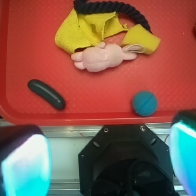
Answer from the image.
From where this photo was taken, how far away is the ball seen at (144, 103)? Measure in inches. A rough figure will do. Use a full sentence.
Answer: The camera is separated from the ball seen at (144, 103) by 10 in.
